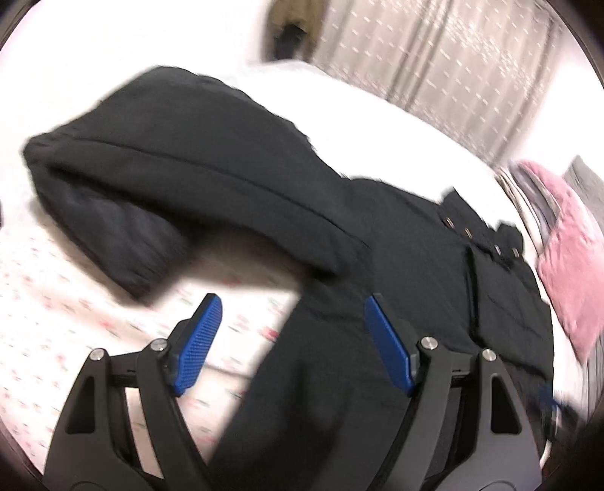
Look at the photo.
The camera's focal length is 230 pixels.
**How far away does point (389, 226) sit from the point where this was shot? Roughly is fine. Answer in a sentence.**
Point (389, 226) sits 31 centimeters from the camera.

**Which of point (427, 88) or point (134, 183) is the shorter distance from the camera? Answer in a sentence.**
Looking at point (427, 88) and point (134, 183), the camera sits closer to point (134, 183).

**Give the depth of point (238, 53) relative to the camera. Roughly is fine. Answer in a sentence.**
From where the picture was taken, point (238, 53) is about 133 centimeters away.

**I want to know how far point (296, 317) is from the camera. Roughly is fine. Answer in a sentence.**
The distance from the camera to point (296, 317) is 21 centimeters.

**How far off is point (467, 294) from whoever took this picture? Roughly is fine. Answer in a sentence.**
By my estimate, point (467, 294) is 28 centimeters from the camera.

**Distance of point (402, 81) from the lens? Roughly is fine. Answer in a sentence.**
The photo places point (402, 81) at a depth of 152 centimeters.

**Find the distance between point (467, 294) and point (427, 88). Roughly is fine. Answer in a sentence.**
The 3D distance between point (467, 294) and point (427, 88) comes to 208 centimeters.

